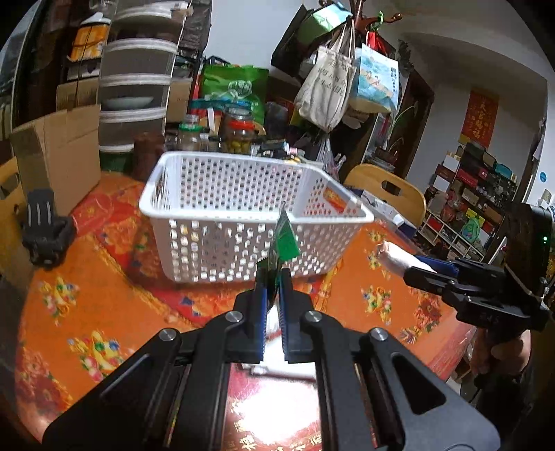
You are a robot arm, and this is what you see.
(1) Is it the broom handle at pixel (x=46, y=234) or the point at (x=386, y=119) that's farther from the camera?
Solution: can't see any broom handle
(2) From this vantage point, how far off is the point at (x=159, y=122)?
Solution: 517 millimeters
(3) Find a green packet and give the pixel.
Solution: (x=284, y=239)
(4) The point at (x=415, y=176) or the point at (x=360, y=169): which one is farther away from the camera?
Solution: the point at (x=415, y=176)
